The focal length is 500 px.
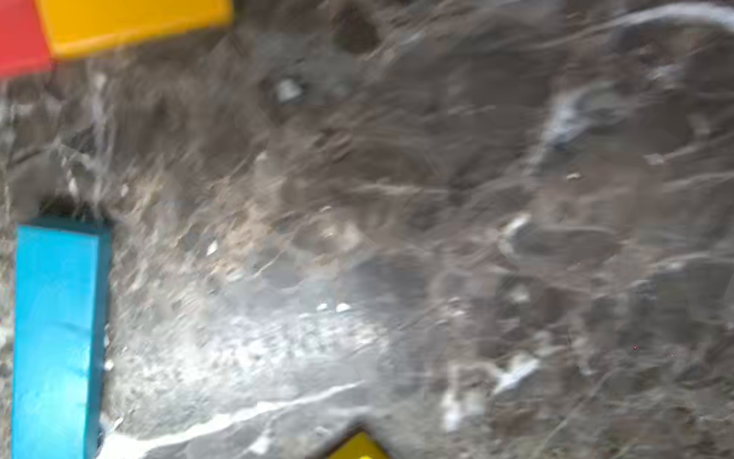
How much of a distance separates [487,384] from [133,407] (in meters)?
0.14

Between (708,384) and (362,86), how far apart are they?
0.17 meters

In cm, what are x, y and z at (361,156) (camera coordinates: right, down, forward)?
(-0.3, -2.5, 18.4)

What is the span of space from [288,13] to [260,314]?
0.10m

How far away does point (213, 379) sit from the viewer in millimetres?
194

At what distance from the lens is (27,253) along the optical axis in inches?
6.22

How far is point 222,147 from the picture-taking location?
0.17 m

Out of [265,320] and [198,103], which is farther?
[265,320]

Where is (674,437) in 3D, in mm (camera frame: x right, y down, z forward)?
(119, 77, 231)

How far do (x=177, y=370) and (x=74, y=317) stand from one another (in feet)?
0.15

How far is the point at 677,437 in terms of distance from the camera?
0.23m

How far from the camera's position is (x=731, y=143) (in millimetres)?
205

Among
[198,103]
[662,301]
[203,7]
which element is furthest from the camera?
[662,301]

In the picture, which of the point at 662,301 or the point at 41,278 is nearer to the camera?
the point at 41,278

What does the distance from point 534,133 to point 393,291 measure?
0.07 metres

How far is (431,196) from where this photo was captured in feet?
0.63

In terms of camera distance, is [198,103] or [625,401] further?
[625,401]

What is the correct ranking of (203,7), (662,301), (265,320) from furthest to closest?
(662,301)
(265,320)
(203,7)

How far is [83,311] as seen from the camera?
0.543 feet

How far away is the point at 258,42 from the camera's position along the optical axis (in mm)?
169

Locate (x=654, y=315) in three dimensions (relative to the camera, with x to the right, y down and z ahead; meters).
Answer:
(0.106, 0.030, 0.217)

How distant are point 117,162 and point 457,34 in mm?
128

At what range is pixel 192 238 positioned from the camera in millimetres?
180
